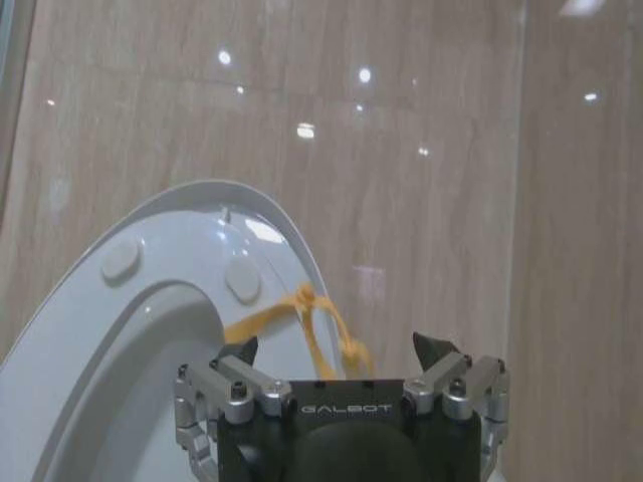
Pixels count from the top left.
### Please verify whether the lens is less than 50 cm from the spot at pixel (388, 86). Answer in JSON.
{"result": false}

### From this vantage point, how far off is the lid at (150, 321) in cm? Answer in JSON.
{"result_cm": 35.3}

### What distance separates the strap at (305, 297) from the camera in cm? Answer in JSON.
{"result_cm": 30.8}

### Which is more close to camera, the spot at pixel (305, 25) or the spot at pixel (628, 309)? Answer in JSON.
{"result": "spot at pixel (628, 309)"}

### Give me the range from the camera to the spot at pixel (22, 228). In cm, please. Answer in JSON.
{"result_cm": 65.6}

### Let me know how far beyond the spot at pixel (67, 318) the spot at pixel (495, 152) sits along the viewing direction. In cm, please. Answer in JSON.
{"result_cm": 32.3}

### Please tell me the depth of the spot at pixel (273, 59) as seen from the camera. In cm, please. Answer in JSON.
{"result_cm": 68.9}

